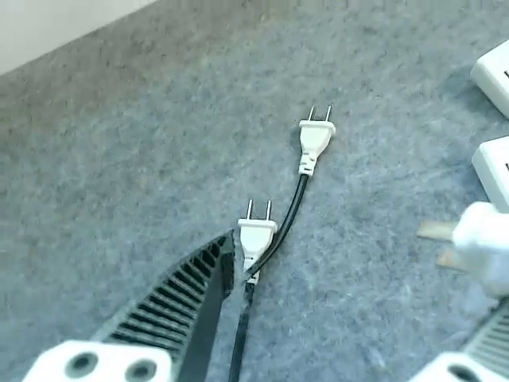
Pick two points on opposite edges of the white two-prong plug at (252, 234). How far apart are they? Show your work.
True span: about 2.4 cm
Edges: (240, 236), (276, 231)
Apparent span = sqrt((276 - 240)^2 + (236 - 231)^2) = 36 px
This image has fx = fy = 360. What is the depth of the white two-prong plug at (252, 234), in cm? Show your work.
Depth = focal length * true span / apparent span = 360 * 2.4 / 36 = 24.0 cm
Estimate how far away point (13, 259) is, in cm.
29.3
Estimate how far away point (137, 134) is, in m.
0.321
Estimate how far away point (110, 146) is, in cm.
32.2
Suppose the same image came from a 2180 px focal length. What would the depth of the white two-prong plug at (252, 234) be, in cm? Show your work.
Depth = focal length * true span / apparent span = 2180 * 2.4 / 36 = 145.3 cm
